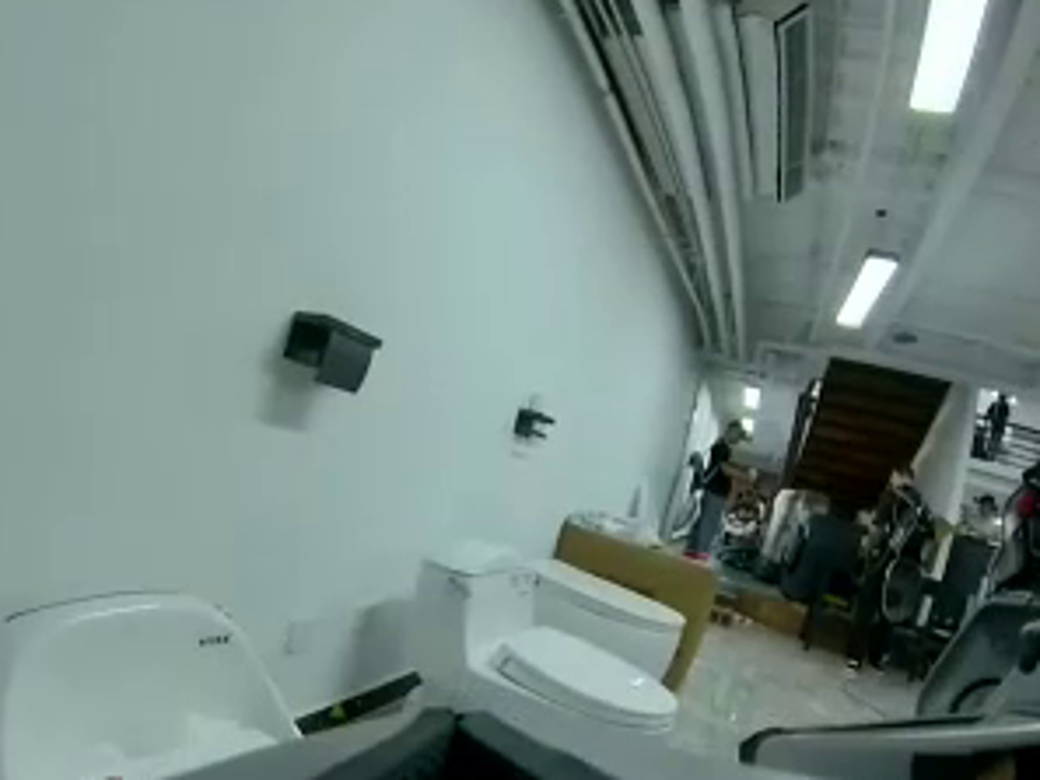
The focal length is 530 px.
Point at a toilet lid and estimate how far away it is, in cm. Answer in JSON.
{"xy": [548, 666], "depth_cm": 119.2}
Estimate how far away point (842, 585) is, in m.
3.769
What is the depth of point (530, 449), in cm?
209.8
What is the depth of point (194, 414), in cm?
89.3
